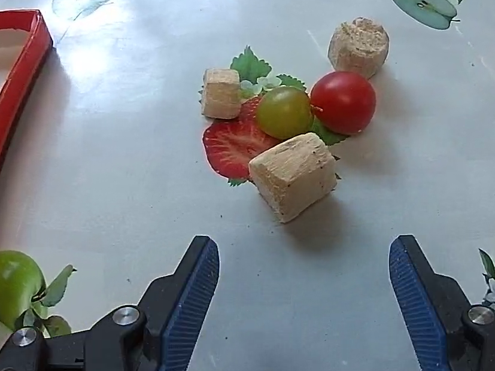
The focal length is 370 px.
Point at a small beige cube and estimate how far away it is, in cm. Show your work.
Pixel: (221, 92)
Edge pixels: (222, 68), (222, 119)
Span in pixels = 119 - 68 = 51 px
Real span ≈ 2.5 cm
Distance from the camera = focal length * real span / span in pixels = 370 * 2.5 / 51 = 18.1 cm
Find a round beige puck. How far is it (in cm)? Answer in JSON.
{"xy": [359, 44], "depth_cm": 19.4}
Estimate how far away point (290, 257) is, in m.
0.155
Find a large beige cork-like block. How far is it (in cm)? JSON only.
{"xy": [295, 176], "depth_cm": 14.7}
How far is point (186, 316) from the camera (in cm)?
8.3
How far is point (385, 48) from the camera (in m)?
0.198
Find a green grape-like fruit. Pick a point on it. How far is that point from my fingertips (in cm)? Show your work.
Where the fingertips would meet: at (302, 244), depth ≈ 13.1 cm
Green grape-like fruit: at (284, 111), depth ≈ 17.1 cm
Forward = object depth - fingertip depth = 17.1 - 13.1 = 4.0 cm
Right of the fingertips ≈ -0.8 cm
Down from the fingertips ≈ -5.2 cm
Straight-line distance = sqrt(forward^2 + right^2 + down^2) = sqrt(4.0^2 + (-0.8)^2 + (-5.2)^2) = 6.6 cm
